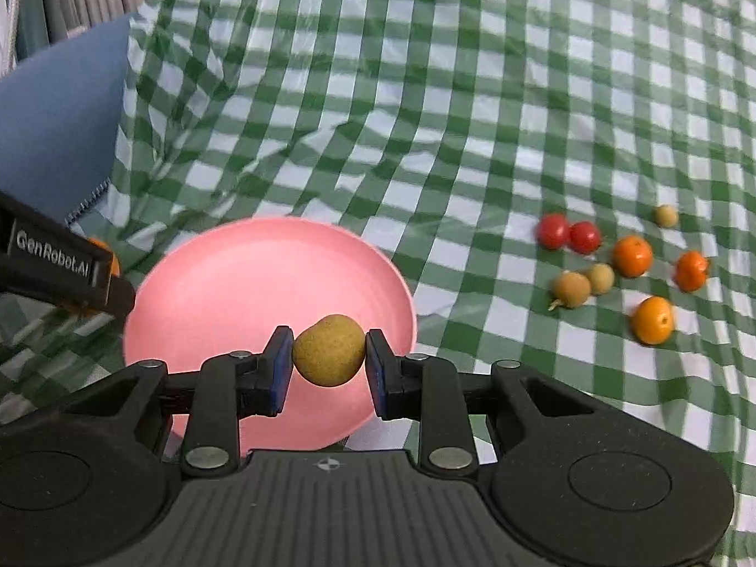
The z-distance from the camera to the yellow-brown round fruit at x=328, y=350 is 134 millimetres.
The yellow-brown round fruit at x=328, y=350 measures 27 millimetres across.
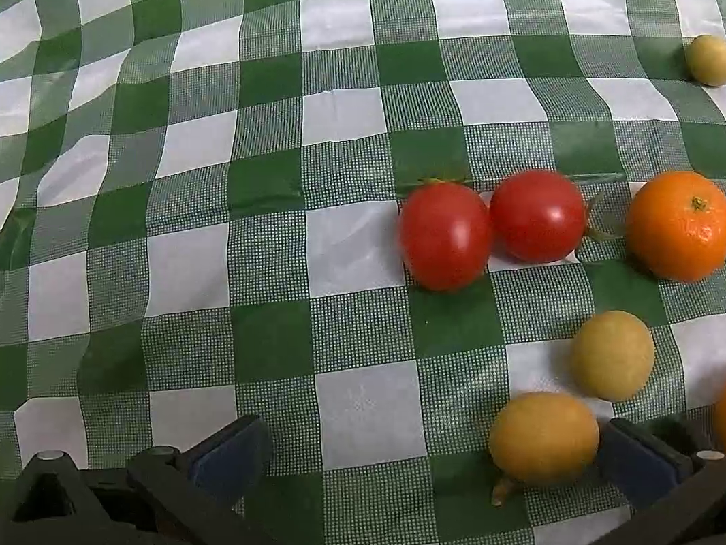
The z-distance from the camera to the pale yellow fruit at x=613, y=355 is 140 millimetres.
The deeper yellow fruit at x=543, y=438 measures 31 millimetres across.
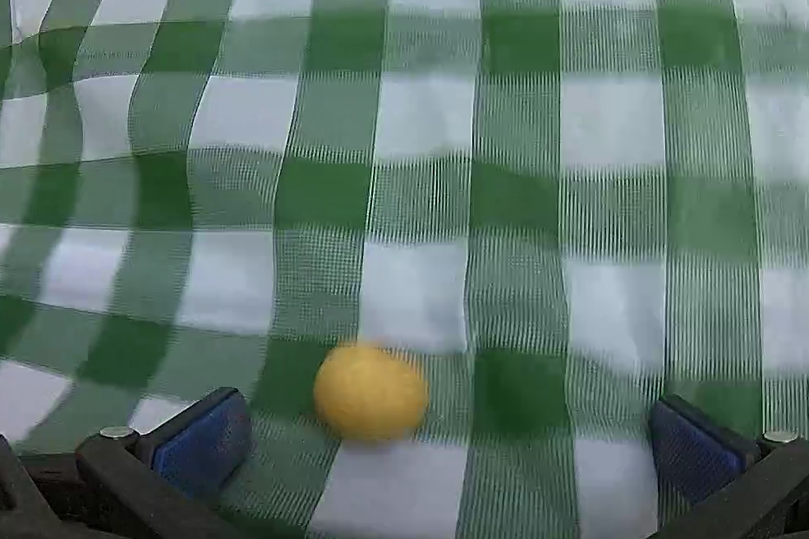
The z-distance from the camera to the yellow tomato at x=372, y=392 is 140 millimetres.
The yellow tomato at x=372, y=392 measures 28 millimetres across.
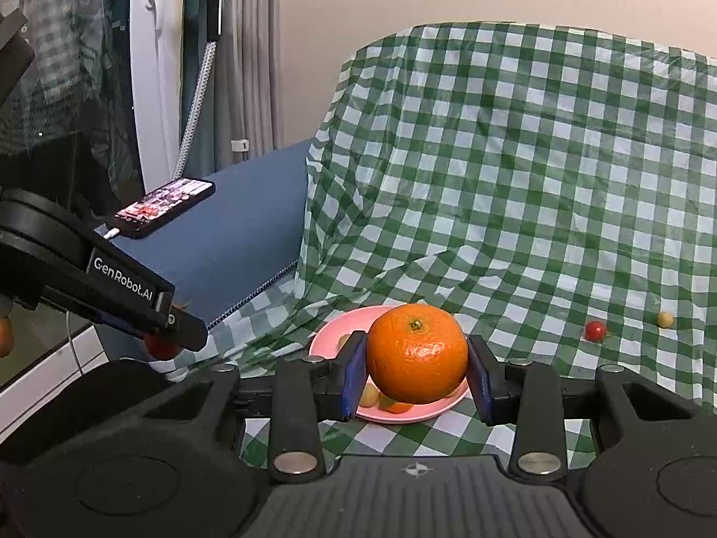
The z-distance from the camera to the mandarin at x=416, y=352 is 123 millimetres.
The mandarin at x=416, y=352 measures 32 millimetres across.
